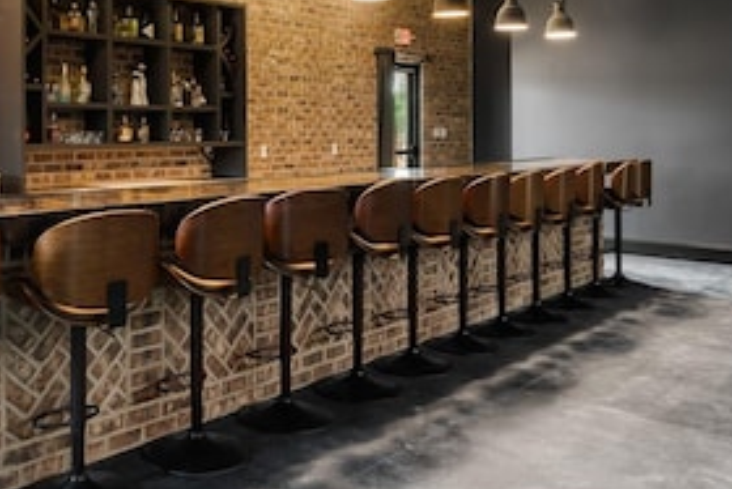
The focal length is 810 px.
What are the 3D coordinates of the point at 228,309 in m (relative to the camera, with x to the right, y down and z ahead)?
(-0.64, 0.30, 3.72)

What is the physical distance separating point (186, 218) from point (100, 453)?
103 cm

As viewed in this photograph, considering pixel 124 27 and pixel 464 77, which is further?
pixel 464 77

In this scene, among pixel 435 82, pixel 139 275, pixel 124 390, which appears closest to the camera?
pixel 139 275

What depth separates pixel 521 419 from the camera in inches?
159

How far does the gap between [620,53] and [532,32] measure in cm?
108

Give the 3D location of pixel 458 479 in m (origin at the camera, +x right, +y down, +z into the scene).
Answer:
(0.30, 0.85, 3.32)

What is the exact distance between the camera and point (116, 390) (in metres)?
3.23

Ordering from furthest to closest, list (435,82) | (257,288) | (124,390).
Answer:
1. (435,82)
2. (257,288)
3. (124,390)

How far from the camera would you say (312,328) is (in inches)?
167

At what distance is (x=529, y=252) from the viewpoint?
634 cm

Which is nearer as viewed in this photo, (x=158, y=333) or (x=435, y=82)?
(x=158, y=333)

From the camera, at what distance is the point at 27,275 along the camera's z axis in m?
2.57

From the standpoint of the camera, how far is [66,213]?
2.67m

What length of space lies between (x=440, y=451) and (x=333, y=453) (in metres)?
0.44

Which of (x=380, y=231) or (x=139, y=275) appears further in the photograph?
(x=380, y=231)

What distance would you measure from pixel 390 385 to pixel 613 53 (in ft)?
20.7

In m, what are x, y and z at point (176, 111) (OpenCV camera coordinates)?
(-1.53, -1.07, 6.32)

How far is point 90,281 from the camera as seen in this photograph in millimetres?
2578

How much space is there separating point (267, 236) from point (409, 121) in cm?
668

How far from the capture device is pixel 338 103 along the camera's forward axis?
8.36 m

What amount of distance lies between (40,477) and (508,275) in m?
3.85

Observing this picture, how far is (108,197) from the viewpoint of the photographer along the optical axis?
119 inches
